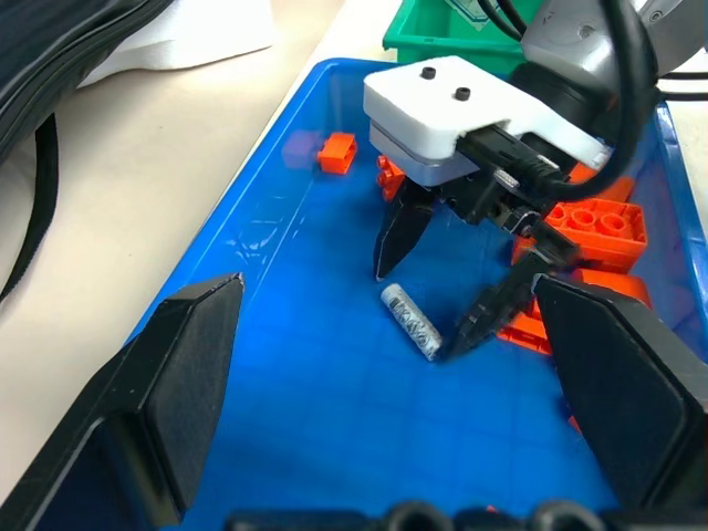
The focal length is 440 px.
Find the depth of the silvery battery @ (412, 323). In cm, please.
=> 23.0 cm or so.
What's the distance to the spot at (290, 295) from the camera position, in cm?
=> 25.3 cm or so.
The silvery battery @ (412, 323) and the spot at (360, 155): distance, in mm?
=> About 152 mm, straight-line.
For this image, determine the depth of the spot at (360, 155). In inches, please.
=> Close to 12.9 in.
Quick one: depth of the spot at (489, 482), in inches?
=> Approximately 7.5 in.
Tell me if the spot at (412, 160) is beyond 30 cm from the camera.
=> no
